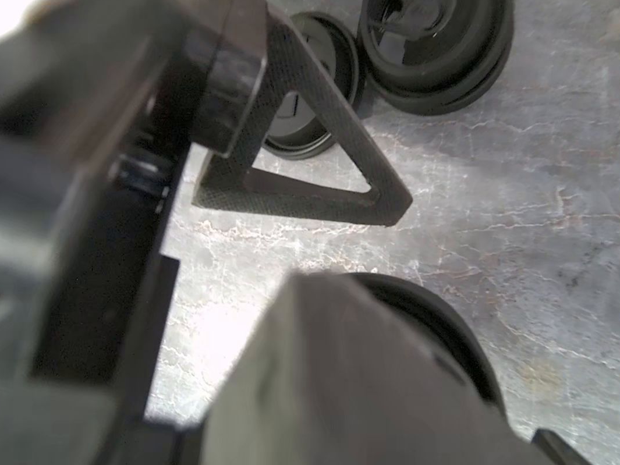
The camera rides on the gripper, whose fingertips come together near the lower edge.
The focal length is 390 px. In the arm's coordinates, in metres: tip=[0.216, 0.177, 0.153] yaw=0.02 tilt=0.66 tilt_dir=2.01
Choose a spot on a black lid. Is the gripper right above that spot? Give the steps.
Black lid: at (436, 8)
Spot straight below the gripper: (407, 354)
Offset right in the picture: about 0.026 m
Offset up in the picture: about 0.178 m
Picture right, in the arm's axes = (cos(yaw), sin(yaw)) = (cos(0.02), sin(0.02)) = (1.000, 0.020)
Picture up, in the arm's axes = (-sin(yaw), cos(yaw)) = (-0.020, 1.000)
Move = offset right * picture right + offset up * picture up = 0.026 * (1.000, 0.020) + 0.178 * (-0.020, 1.000) = (0.022, 0.179) m
Target = tip + move = (0.216, 0.177) + (0.022, 0.179) = (0.238, 0.356) m
Length of the move = sqrt(0.022^2 + 0.179^2) = 0.180 m
Lined up (within 0.02 m)? 0.180 >= 0.02, so no
